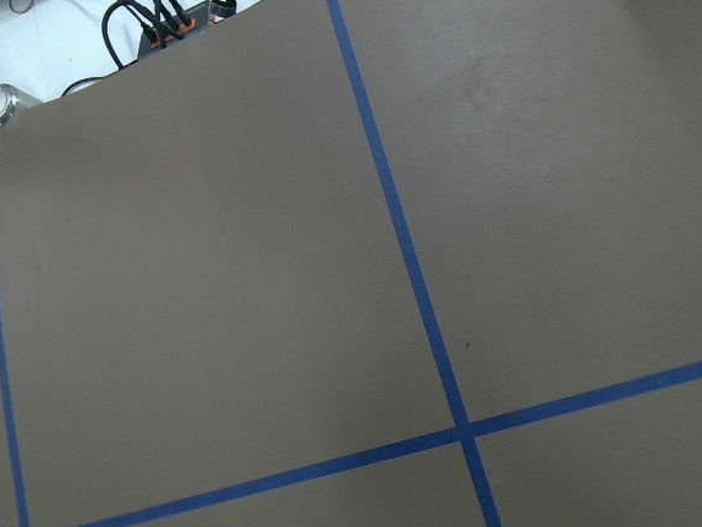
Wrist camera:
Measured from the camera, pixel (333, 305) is 17.6 in away.
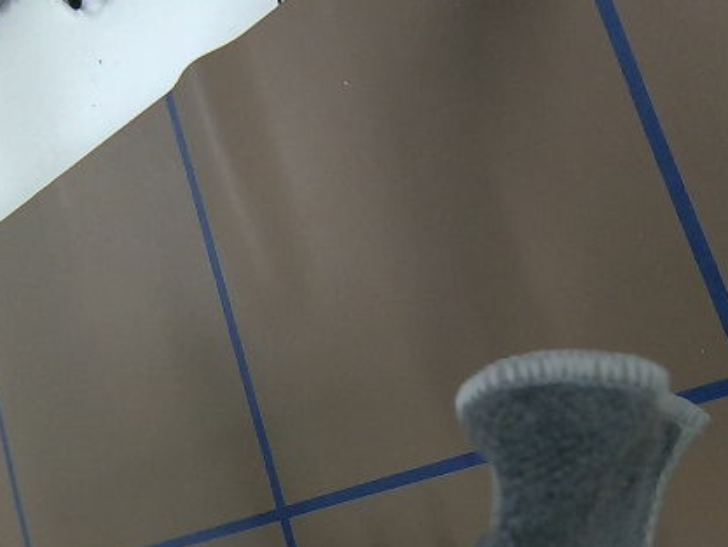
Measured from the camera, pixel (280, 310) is 27.5 in away.
